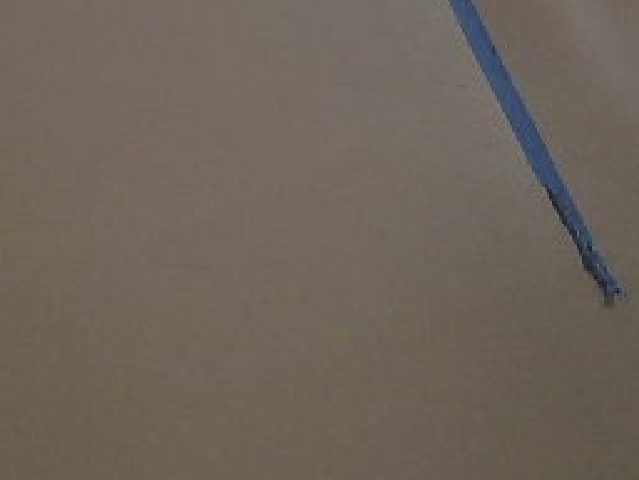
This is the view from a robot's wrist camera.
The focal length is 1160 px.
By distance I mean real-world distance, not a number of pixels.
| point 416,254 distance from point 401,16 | 11.6 cm |
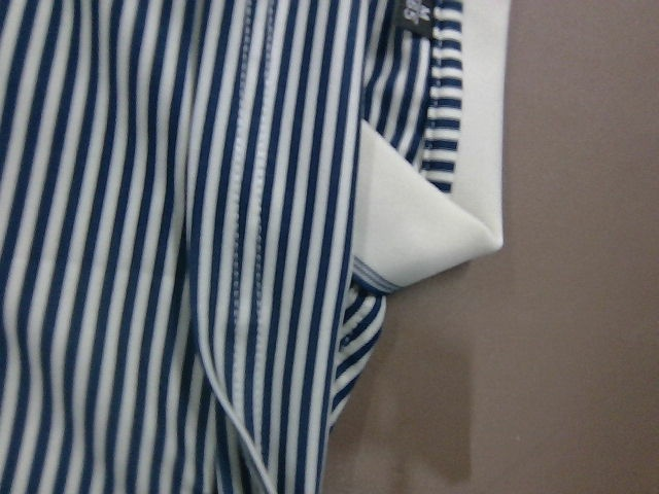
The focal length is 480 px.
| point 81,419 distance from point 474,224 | 12.5 cm |
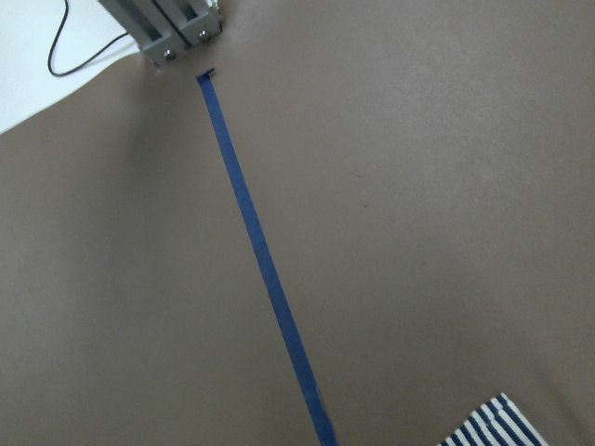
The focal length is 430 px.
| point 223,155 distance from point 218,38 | 10.7 cm |
